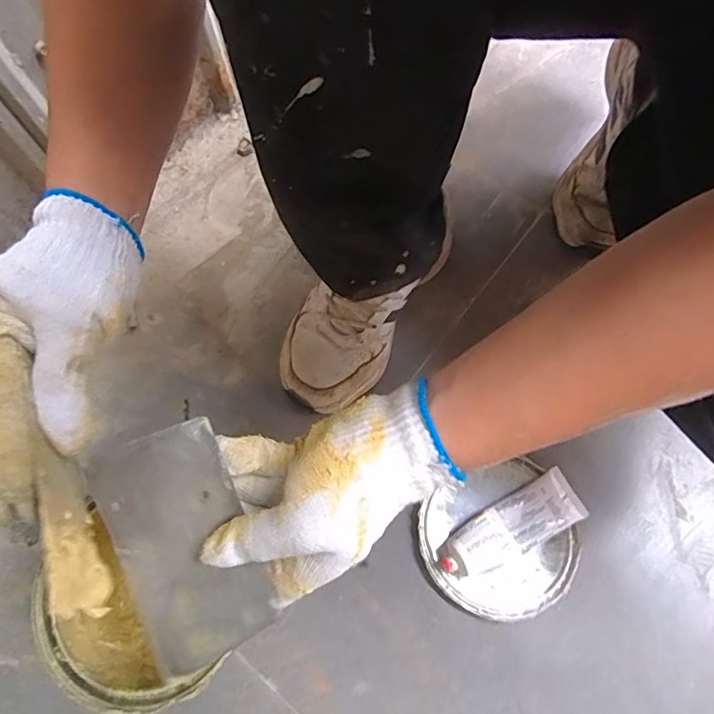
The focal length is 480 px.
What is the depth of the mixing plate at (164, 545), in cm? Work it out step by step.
Edge pixels: (142, 436), (226, 653)
Real size ~ 13.5 cm
Apparent size = sqrt((226 - 142)**2 + (653 - 436)**2) = 233 px
Depth = focal length * real size / apparent size = 480 * 13.5 / 233 = 27.8 cm
